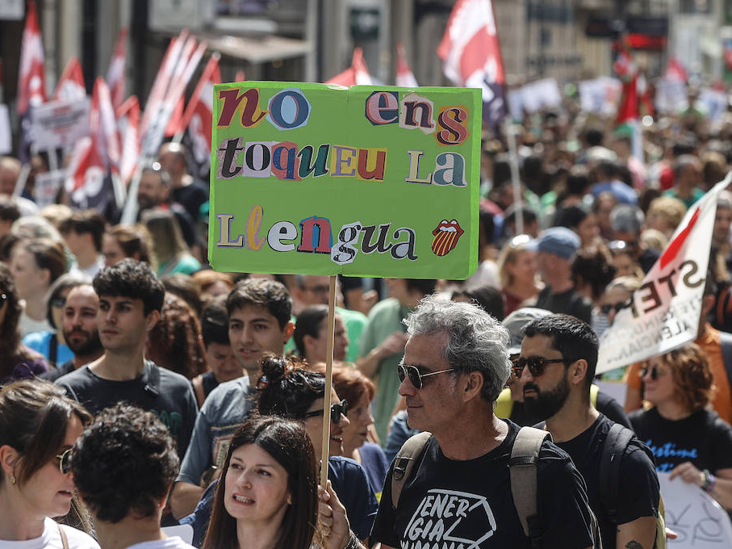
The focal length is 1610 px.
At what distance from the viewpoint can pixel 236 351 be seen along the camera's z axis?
6206mm

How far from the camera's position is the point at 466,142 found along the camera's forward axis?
4.81 meters

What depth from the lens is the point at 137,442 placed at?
3.52 meters

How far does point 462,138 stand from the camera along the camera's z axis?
15.8 ft

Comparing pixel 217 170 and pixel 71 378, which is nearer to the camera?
pixel 217 170

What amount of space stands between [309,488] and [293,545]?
0.50ft

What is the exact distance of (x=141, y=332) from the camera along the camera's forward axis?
6025mm

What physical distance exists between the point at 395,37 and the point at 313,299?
1279 inches

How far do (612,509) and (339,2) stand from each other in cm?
3164

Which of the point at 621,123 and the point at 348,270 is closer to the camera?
the point at 348,270

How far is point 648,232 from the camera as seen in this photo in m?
10.5

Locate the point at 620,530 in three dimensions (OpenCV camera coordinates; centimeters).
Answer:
(74, 75, 469)

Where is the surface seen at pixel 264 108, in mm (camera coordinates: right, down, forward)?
(-307, -501, 4873)

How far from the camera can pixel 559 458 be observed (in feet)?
13.2

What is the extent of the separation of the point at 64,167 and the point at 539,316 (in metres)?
11.6

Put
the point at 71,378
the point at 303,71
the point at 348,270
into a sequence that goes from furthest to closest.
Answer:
1. the point at 303,71
2. the point at 71,378
3. the point at 348,270

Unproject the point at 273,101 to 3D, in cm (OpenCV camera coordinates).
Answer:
(-28, -52, 487)

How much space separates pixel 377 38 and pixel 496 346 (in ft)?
108

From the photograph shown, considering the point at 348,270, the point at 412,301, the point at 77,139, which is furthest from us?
the point at 77,139

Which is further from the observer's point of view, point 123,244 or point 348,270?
point 123,244

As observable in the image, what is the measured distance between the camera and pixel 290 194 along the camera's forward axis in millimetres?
4816

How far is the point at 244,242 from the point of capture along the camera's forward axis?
4.84 metres

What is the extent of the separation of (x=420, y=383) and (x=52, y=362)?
393 cm
